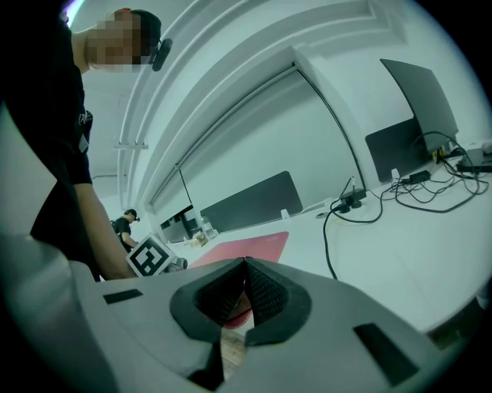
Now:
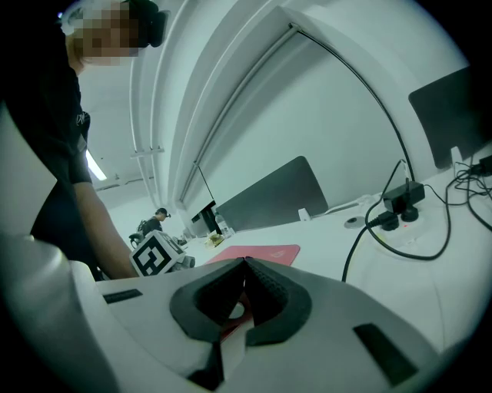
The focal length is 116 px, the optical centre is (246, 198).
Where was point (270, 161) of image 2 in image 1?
[254, 173]
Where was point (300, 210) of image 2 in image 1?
[282, 211]
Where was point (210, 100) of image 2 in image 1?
[208, 111]
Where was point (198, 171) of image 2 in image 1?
[178, 174]
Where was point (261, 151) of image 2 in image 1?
[247, 164]
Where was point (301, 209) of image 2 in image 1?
[283, 210]
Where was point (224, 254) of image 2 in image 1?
[214, 252]
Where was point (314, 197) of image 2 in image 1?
[292, 201]
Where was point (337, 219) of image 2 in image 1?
[311, 216]
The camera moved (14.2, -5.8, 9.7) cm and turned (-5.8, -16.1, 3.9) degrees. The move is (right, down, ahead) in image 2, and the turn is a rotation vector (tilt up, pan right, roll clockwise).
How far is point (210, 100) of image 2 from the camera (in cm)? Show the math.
Same point in image 1: (208, 111)
Lens distortion: too large to triangulate
Depth ≈ 76.0 cm
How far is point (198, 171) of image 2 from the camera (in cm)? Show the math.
Same point in image 1: (178, 174)
Lens distortion: too large to triangulate
Depth ≈ 159.4 cm
